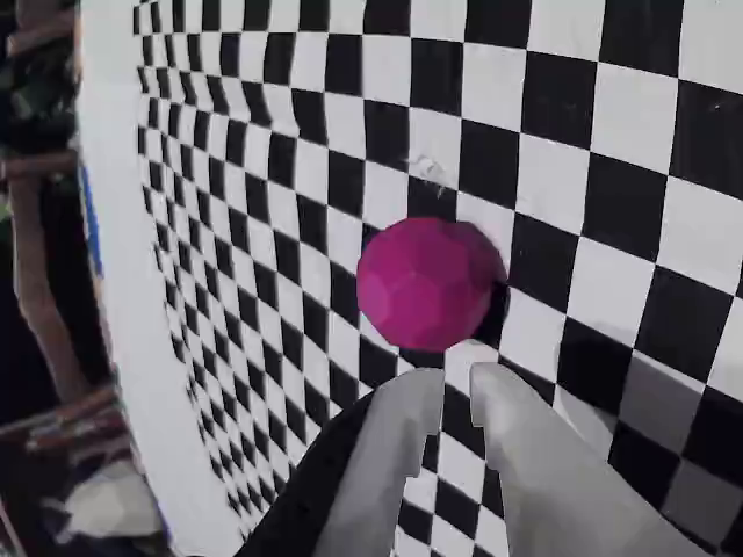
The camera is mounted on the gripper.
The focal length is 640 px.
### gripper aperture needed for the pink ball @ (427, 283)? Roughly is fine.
Around 4 cm, I'd say.

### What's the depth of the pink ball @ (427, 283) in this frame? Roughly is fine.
It's about 15 cm away.

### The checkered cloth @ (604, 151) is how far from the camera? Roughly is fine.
Maybe 13 cm.

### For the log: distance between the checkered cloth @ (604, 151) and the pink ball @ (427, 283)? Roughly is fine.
It comes to 5 cm.

